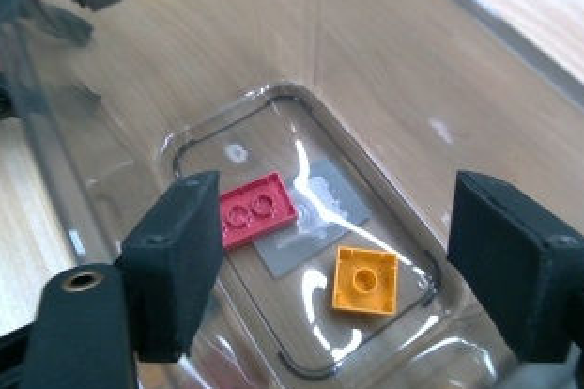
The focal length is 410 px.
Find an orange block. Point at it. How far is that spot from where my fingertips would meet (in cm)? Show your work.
Where the fingertips would meet: pixel (335, 198), depth: about 11.2 cm
Orange block: pixel (367, 267), depth: about 22.7 cm
Ahead = object depth - fingertip depth = 22.7 - 11.2 = 11.5 cm
Right of the fingertips: about 2.7 cm
Down from the fingertips: about 4.5 cm
Straight-line distance = sqrt(ahead^2 + right^2 + down^2) = sqrt(11.5^2 + 2.7^2 + 4.5^2) = 12.6 cm
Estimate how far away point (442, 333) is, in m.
0.221
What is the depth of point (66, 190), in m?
0.123
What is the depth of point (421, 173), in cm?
25.8
